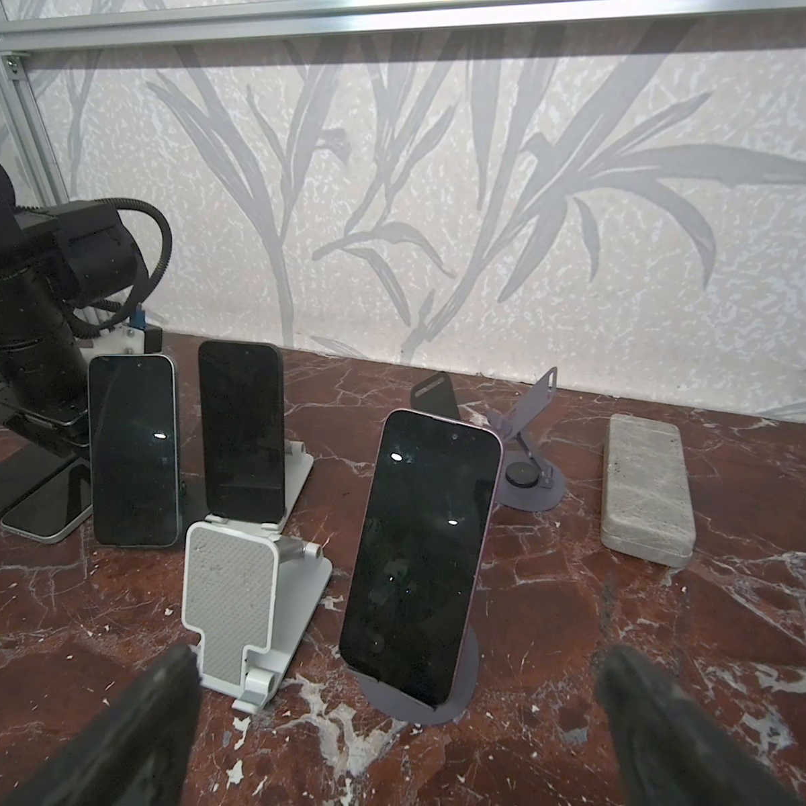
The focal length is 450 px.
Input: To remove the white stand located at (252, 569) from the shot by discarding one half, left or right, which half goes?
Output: left
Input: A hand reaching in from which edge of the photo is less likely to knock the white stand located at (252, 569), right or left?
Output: right
